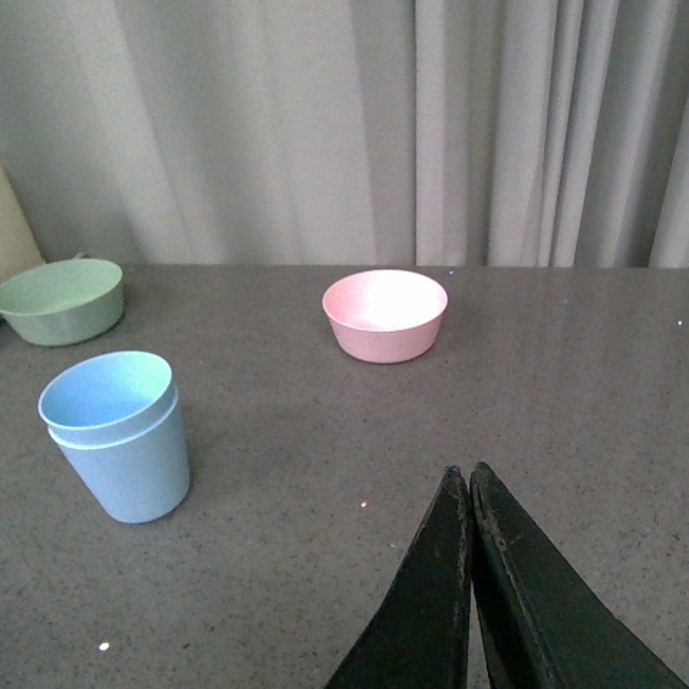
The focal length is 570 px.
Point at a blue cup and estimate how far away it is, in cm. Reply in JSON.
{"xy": [111, 408], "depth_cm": 38.5}
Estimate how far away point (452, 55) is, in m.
0.57
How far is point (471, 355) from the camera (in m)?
0.56
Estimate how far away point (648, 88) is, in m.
0.60
